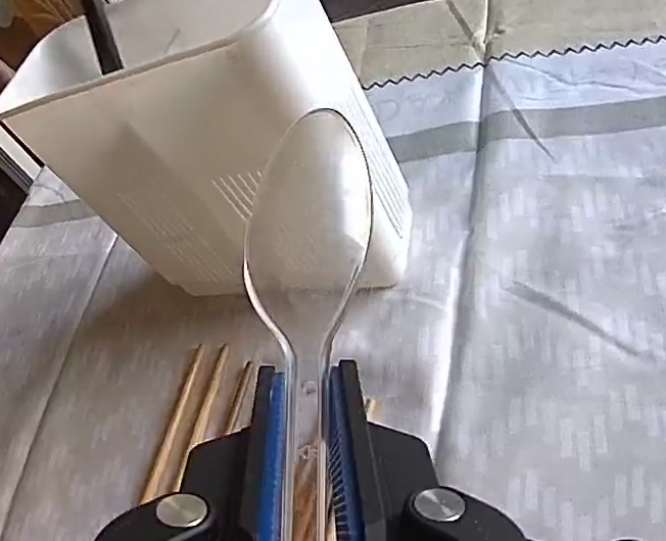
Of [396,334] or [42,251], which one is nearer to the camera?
[396,334]

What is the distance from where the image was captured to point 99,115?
0.223 metres

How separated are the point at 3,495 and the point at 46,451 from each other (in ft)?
0.140

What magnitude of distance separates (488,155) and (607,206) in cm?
7.2

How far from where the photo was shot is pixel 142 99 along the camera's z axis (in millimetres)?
211

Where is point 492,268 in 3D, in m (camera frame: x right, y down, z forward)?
(0.074, 0.000, 0.286)

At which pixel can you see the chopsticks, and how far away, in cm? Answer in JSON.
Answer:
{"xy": [179, 423], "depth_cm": 30.7}

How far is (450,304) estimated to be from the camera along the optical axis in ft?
0.938

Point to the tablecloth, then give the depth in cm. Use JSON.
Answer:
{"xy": [660, 279], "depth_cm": 24.9}

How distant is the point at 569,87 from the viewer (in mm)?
329

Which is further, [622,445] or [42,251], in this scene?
[42,251]

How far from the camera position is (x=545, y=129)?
1.046ft

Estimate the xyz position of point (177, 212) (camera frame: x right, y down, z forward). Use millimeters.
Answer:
(-70, -26, 276)

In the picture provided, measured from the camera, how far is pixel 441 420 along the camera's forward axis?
257 millimetres

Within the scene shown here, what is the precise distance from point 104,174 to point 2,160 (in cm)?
81.4

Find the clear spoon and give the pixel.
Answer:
(307, 217)

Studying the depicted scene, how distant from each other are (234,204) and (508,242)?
129 millimetres

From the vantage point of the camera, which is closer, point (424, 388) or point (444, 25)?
point (424, 388)

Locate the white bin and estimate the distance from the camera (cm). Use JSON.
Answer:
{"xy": [200, 146], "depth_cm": 23.1}

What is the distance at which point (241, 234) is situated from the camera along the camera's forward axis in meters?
0.281

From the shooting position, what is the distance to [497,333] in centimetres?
26.8
